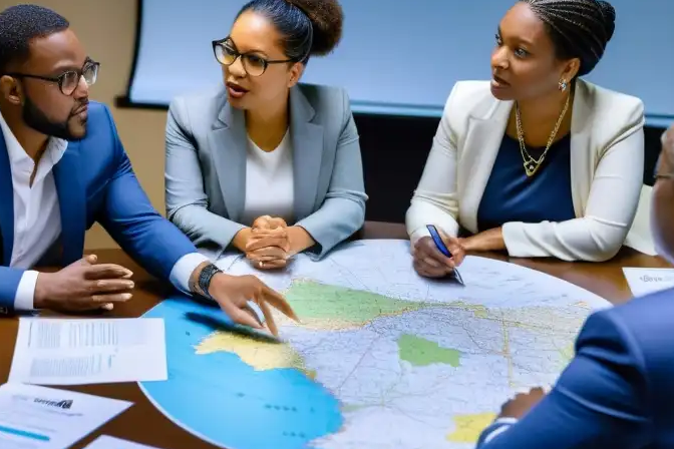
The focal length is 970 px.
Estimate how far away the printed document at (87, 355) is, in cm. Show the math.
Edge pixels: (13, 351), (166, 352)
True size ≈ 29.8 cm
Size in the image = √((166 − 13)² + (352 − 351)²) = 153 px
Depth = focal length × true size / size in the image = 970 × 29.8 / 153 = 188.9 cm
